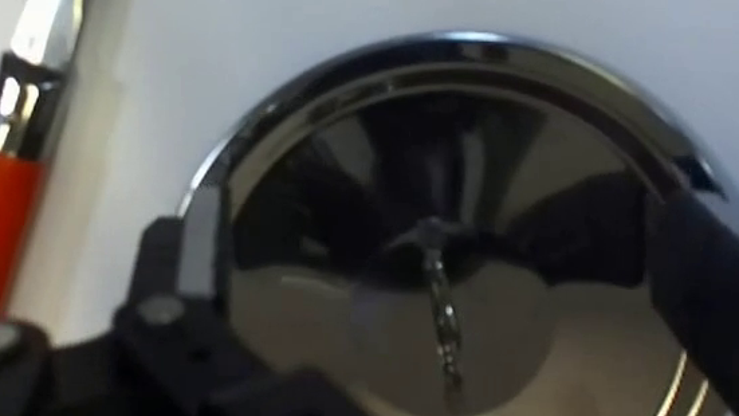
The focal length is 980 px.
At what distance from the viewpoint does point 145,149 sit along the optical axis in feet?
0.550

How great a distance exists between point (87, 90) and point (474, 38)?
6.6 cm

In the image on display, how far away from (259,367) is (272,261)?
0.206ft

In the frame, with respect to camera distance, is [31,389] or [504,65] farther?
[504,65]

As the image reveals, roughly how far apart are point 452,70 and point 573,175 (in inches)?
1.06

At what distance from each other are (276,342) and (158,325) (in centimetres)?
6.1

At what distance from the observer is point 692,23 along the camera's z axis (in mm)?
166

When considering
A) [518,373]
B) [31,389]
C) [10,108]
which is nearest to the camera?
[31,389]

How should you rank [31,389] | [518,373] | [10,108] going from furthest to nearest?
[518,373], [10,108], [31,389]

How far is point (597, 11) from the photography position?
0.539 ft

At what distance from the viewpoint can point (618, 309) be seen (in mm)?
174

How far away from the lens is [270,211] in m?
0.169

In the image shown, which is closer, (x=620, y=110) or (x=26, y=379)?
(x=26, y=379)

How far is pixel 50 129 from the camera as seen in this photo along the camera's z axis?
6.33 inches

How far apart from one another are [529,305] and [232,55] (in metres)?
0.066

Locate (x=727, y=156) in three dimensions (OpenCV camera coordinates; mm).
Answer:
(59, -9, 172)

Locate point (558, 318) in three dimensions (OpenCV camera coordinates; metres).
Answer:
(0.032, 0.019, 0.175)

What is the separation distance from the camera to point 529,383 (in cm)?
17.7

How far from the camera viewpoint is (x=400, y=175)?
0.168m

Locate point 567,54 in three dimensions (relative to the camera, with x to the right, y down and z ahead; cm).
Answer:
(3.2, -2.5, 16.5)

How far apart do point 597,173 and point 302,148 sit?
0.162 ft

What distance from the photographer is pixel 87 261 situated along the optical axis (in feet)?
0.566

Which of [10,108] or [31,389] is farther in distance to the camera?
[10,108]
